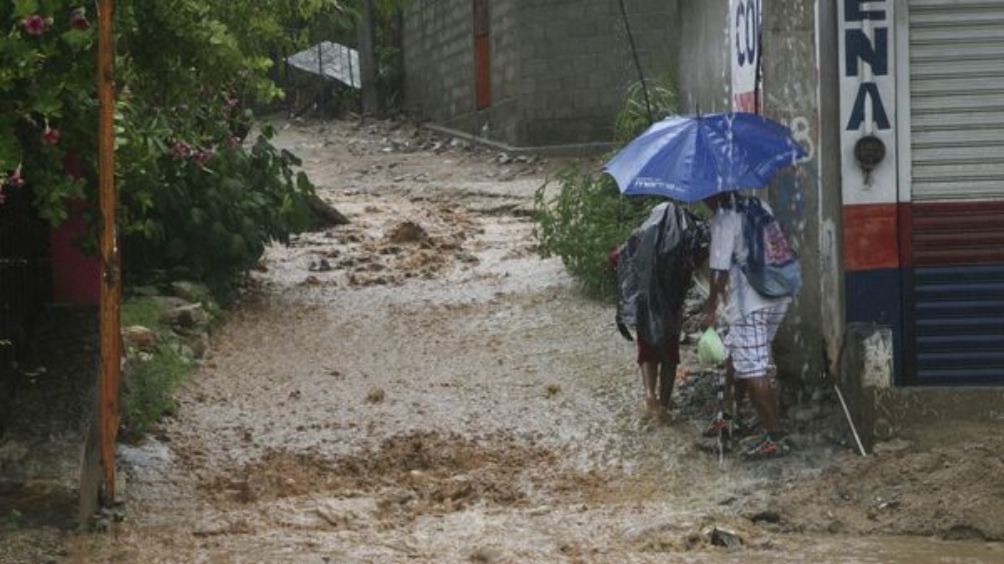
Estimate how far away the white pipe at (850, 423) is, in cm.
1458.6
